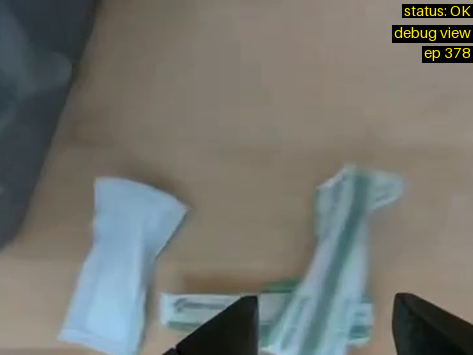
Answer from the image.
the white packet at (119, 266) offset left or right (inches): left: 3
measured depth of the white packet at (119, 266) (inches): 7
